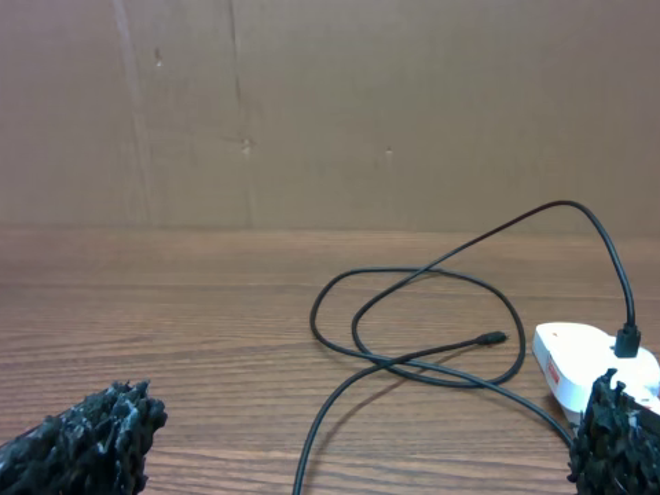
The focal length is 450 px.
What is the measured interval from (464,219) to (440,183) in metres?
0.06

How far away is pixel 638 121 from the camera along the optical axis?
1.756 feet

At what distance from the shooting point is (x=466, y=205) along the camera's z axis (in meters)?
0.61

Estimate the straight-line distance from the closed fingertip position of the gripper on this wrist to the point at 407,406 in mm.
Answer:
262

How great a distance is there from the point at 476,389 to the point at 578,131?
1.283ft

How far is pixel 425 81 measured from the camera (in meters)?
0.55

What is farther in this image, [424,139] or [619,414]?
[424,139]

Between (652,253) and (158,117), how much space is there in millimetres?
673

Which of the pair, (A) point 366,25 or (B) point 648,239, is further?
(B) point 648,239

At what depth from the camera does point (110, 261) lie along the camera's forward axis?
0.57m

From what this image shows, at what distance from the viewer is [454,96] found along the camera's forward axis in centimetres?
55.0

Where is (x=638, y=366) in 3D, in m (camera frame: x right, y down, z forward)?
(0.204, 0.079, 0.276)

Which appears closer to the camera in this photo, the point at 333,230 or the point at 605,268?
the point at 605,268

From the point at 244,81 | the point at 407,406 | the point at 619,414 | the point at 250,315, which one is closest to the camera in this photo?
the point at 619,414

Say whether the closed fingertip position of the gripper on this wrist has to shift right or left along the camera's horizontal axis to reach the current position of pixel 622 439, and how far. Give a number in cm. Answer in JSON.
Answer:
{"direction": "right", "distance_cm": 4.5}

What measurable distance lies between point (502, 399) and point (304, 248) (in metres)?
0.33

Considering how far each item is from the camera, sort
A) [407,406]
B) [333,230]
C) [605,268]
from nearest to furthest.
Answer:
[407,406]
[605,268]
[333,230]

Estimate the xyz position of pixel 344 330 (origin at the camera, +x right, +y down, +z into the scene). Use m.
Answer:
(0.015, 0.079, 0.425)

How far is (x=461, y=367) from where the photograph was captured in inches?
14.61

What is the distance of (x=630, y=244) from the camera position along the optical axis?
1.877 feet

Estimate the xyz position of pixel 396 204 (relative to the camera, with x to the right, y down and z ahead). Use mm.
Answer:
(94, -60, 619)

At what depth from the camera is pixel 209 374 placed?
1.243 feet

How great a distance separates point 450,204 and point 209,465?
445mm

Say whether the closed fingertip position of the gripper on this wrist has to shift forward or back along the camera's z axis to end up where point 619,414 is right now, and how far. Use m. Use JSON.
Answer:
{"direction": "back", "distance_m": 0.017}

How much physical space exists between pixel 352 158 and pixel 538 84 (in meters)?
0.25

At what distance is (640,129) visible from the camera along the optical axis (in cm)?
53.9

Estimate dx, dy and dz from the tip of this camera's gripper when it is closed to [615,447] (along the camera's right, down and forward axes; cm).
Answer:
(4.5, 0.3, -1.6)
